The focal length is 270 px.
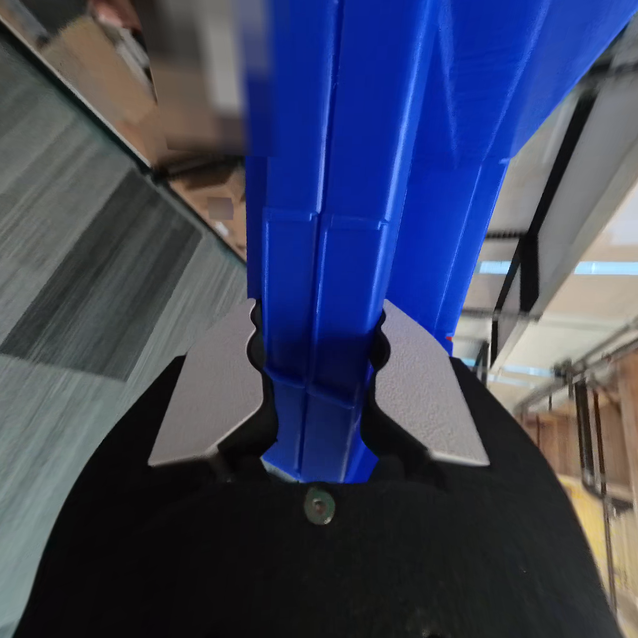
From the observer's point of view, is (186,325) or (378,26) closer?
(378,26)

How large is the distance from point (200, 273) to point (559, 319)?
124.42 inches

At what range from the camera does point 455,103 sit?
0.15 m

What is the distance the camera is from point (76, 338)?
1108 mm

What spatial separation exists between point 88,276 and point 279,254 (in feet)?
4.58

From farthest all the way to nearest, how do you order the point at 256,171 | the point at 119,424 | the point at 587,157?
the point at 587,157 > the point at 256,171 > the point at 119,424

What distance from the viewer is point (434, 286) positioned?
30.9 centimetres

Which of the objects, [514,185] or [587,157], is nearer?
[587,157]

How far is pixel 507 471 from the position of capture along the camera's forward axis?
0.192ft

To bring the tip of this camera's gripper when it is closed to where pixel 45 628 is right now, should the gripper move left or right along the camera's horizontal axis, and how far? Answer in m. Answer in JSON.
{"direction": "left", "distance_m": 0.041}

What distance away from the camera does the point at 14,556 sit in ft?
3.27

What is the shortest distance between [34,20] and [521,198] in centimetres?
216.1

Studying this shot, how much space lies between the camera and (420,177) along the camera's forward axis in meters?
0.27

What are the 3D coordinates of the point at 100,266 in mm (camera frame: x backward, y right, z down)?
(-1161, -947, -226)

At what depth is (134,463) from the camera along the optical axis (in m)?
0.06

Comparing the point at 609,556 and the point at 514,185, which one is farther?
the point at 609,556

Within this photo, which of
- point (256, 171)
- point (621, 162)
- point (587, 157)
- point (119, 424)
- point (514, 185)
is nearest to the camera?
point (119, 424)

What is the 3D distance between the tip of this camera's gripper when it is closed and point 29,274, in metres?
1.34

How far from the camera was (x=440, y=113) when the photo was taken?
0.533 ft

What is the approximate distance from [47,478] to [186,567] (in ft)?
5.19

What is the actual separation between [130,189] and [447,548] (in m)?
1.62

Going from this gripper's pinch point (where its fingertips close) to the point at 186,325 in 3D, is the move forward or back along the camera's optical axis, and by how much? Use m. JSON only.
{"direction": "forward", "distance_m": 1.413}

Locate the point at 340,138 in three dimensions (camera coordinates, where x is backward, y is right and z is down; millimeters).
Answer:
(-91, 7, -62)

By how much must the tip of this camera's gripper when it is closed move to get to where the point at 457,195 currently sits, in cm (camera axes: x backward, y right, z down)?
(-12.3, 13.8, -11.5)

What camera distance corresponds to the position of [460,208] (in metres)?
0.27

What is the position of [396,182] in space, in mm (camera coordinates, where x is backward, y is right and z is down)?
(-90, 26, -46)

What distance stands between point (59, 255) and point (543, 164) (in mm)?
2229
